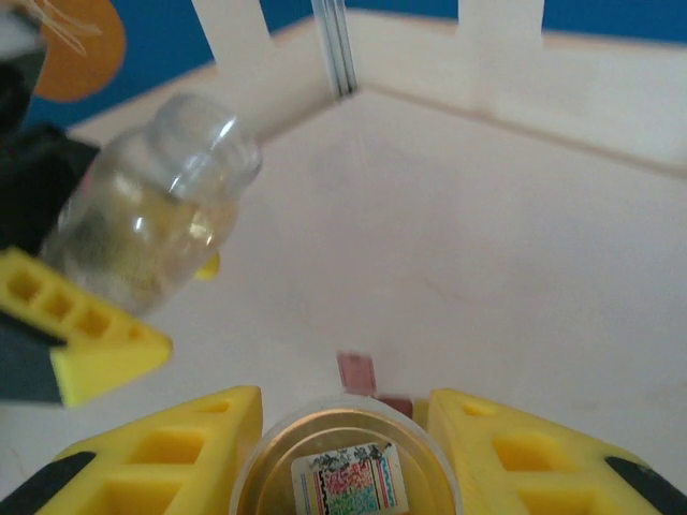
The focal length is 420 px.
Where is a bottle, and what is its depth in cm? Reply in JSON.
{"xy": [151, 211], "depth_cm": 13.3}
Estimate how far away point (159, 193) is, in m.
0.130
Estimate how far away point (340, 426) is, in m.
0.076
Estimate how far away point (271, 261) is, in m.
0.503
